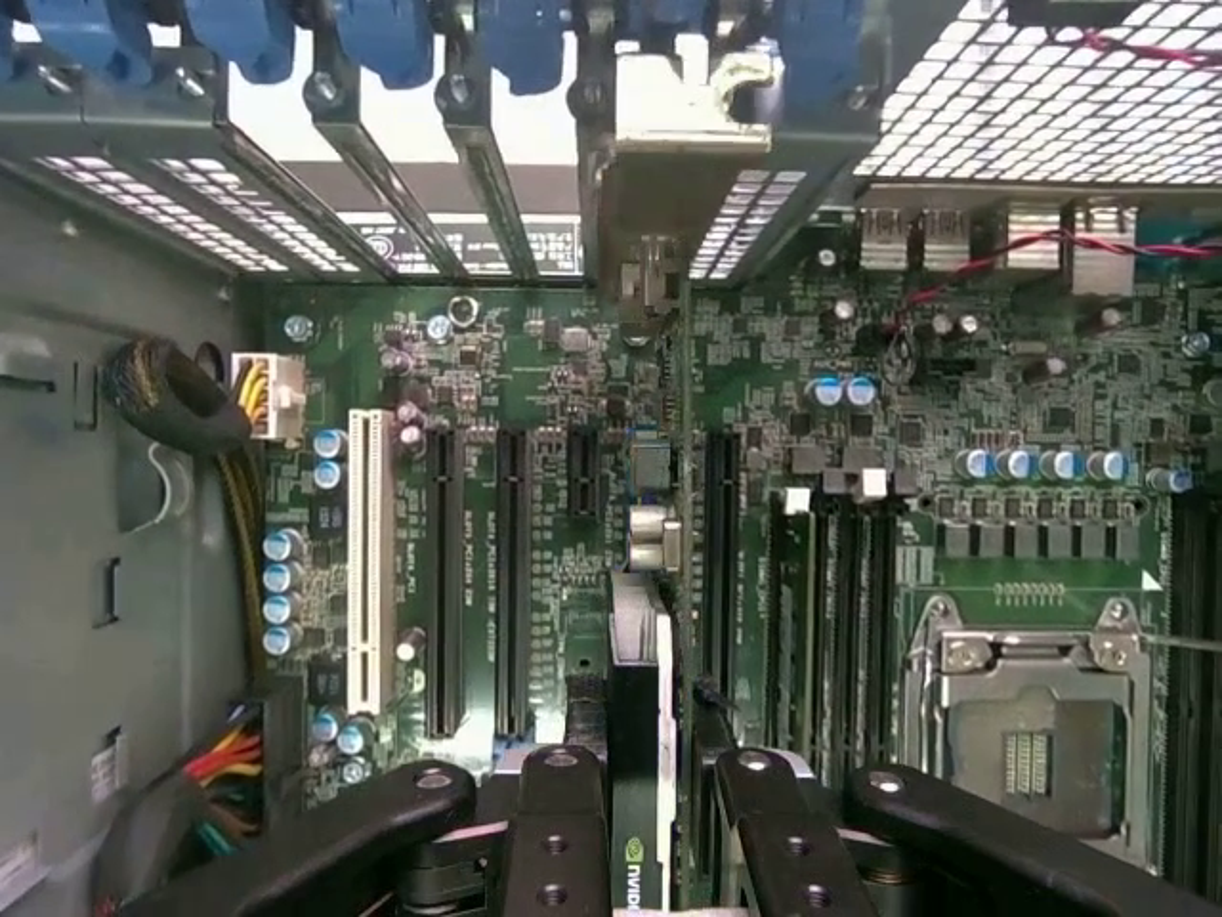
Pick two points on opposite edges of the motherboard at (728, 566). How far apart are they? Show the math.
True size ≈ 27.1 cm
Opposite edges: (268, 566), (1173, 566)
Size in pixels = 1173 - 268 = 905 px
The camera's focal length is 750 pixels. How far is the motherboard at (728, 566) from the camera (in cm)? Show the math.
Distance = focal length * true size / size in pixels = 750 * 27.1 / 905 = 22.5 cm
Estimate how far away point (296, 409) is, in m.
0.21
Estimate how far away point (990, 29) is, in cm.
11.9
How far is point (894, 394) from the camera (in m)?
0.23
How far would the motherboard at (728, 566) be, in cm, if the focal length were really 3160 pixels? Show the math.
Distance = focal length * true size / size in pixels = 3160 * 27.1 / 905 = 94.6 cm
